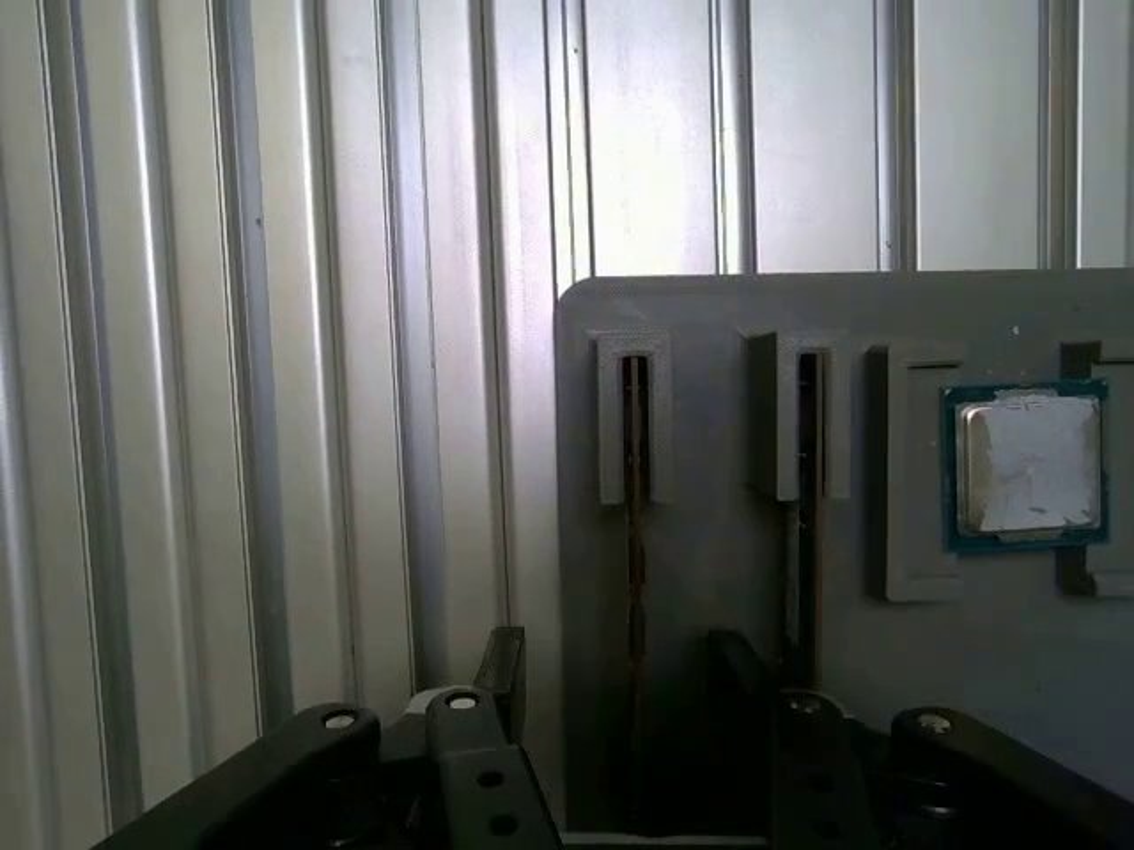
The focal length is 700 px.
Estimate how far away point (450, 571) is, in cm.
16.9
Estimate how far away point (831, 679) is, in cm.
16.6
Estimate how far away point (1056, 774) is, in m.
0.089
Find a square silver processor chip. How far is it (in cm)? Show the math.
Pixel: (1030, 447)
Opposite edges: (1028, 392), (1028, 537)
Apparent size = 537 - 392 = 145 px
Physical size ≈ 3.2 cm
Distance from the camera = focal length × physical size / apparent size = 700 × 3.2 / 145 = 15.4 cm
